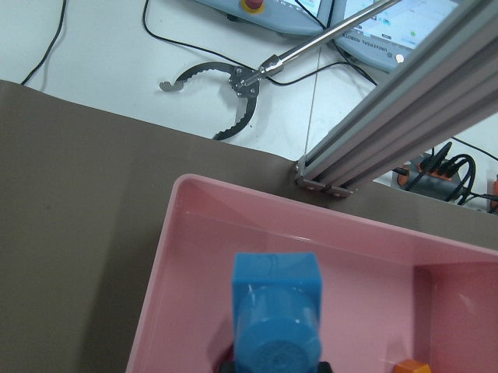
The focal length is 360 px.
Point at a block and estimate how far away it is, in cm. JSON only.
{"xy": [276, 318], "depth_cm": 14.5}
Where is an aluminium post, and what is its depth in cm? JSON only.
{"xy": [389, 133], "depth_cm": 27.0}
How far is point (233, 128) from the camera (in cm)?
52.5
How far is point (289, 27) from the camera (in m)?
0.575
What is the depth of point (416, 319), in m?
0.406
